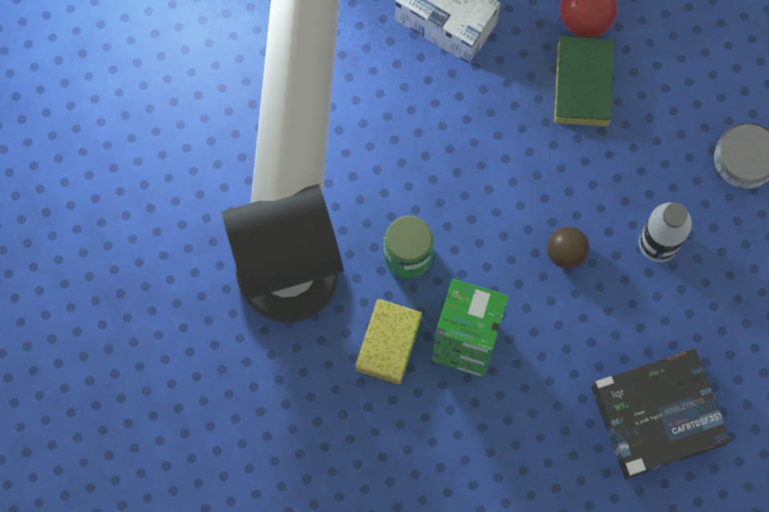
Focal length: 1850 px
The camera sees the sponge near <388, 342> at a depth of 8 feet.
Measured in 3D, the distance from the bottle near <665, 232> to the box near <469, 327> is 1 foot.
In the real scene, the point at <178, 486> and the sponge near <388, 342> are separated by 1 foot, point to point.
Looking through the camera, the box near <469, 327> is about 7 feet away.
The can near <743, 155> has a depth from the camera of 8 feet.
The range from the camera to the point at <178, 486> is 8 feet.
The camera sees the bottle near <665, 232> at a depth of 8 feet.
The Euclidean distance from the can near <743, 155> to the point at <139, 48> measures 3 feet.
